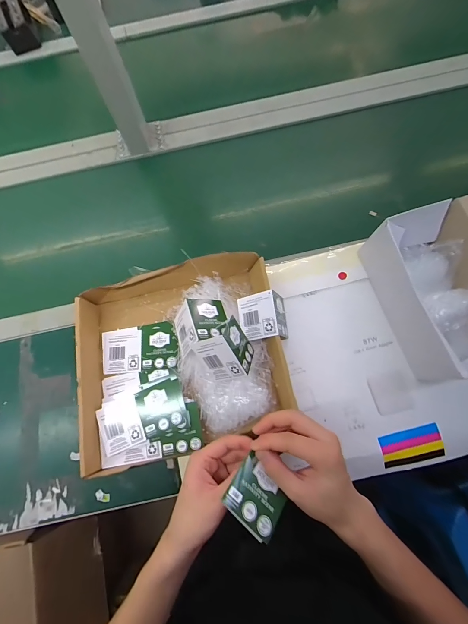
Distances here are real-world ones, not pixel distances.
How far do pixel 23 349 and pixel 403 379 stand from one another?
2.071ft

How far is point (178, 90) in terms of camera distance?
1.042m

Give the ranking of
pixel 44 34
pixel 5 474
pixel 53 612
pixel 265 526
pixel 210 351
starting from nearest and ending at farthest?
pixel 265 526 → pixel 210 351 → pixel 5 474 → pixel 53 612 → pixel 44 34

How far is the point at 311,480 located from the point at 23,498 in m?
0.437

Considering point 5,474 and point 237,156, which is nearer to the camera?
point 5,474

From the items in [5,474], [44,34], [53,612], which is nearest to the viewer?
[5,474]

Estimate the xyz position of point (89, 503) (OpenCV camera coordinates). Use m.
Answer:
(-0.217, 0.288, 0.435)

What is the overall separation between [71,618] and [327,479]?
70.4cm

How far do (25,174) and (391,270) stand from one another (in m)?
0.767

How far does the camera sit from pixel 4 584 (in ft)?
2.548

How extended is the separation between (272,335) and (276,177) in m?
0.408

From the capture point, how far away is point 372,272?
0.476 m

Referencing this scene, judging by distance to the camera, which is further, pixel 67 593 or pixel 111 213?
pixel 111 213

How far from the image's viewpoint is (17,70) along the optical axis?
0.792 meters

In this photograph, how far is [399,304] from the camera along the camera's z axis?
1.391 ft

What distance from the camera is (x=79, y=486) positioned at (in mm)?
443

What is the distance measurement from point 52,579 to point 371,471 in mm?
704

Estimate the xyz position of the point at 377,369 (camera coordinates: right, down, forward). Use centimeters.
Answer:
(22.3, 8.9, 45.0)

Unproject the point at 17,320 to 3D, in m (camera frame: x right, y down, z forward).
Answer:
(-0.399, 0.016, 0.534)

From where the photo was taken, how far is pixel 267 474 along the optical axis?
31.2 centimetres

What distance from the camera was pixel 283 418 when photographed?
0.325 m

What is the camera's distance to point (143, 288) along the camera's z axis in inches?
19.97

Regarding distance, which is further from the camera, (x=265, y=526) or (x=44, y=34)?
(x=44, y=34)
